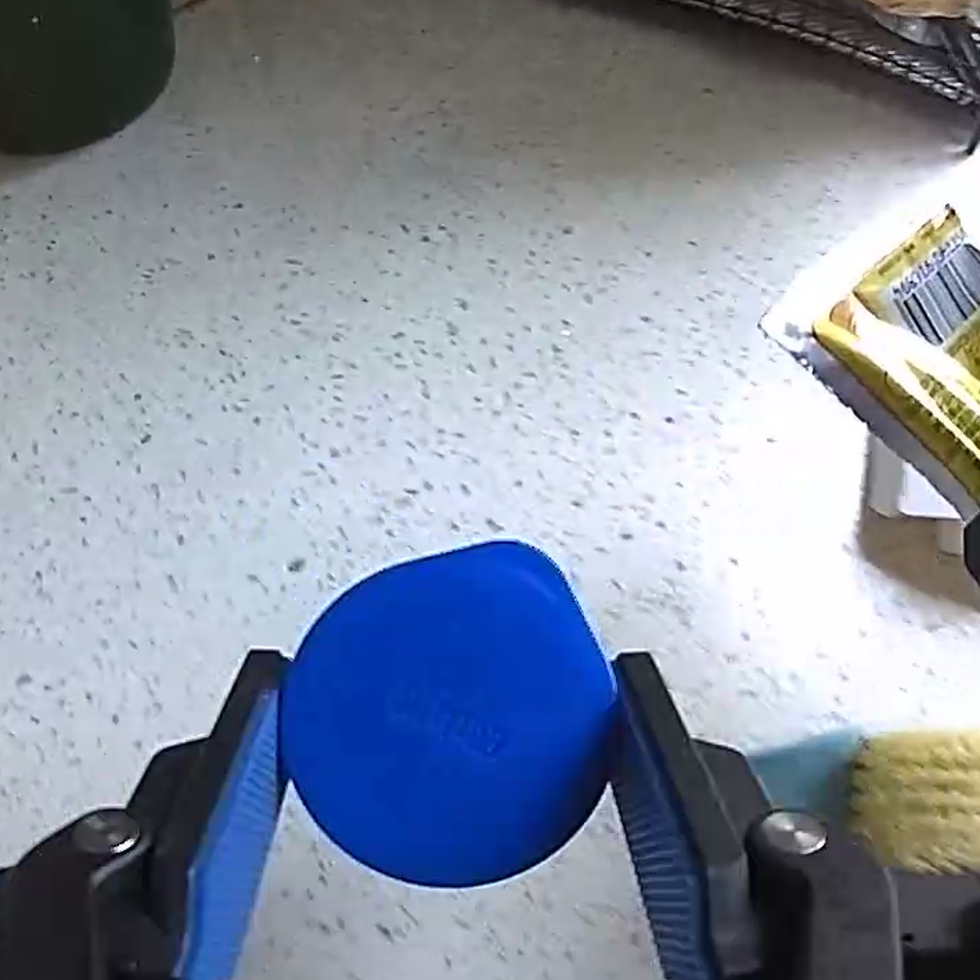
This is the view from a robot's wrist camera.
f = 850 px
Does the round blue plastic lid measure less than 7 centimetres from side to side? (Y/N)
Y
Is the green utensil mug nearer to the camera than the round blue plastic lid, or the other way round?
the round blue plastic lid
